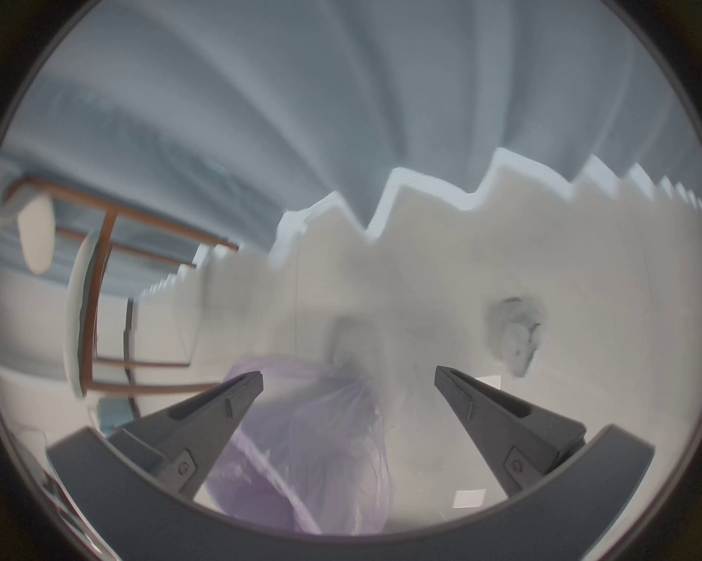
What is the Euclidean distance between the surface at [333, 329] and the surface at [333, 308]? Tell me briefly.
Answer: About 41 millimetres.
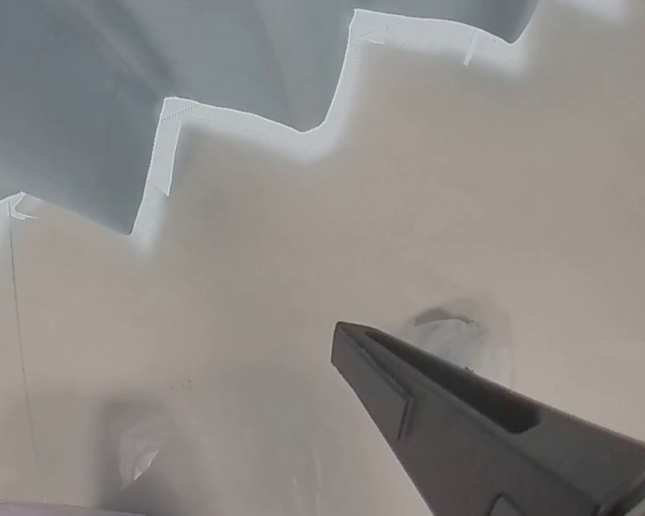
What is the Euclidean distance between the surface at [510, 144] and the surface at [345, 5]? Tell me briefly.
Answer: About 194 millimetres.
